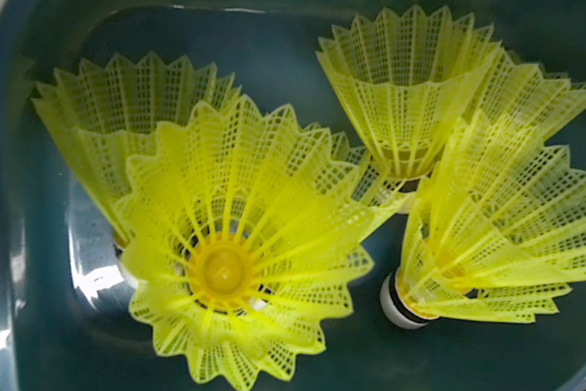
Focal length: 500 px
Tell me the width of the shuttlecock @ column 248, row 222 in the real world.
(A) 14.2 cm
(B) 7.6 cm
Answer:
(B)
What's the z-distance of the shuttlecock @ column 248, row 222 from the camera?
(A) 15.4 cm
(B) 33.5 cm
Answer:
(A)
